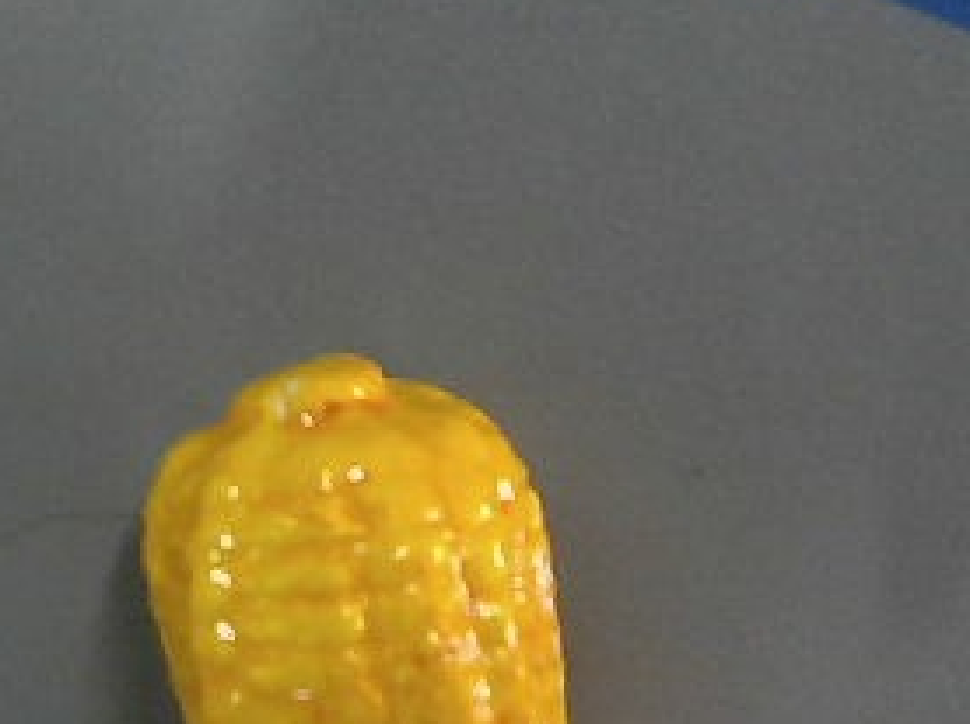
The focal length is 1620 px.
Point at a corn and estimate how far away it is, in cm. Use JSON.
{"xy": [348, 571], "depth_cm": 15.3}
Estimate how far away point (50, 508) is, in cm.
19.7
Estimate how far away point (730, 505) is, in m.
0.193
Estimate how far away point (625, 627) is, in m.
0.195
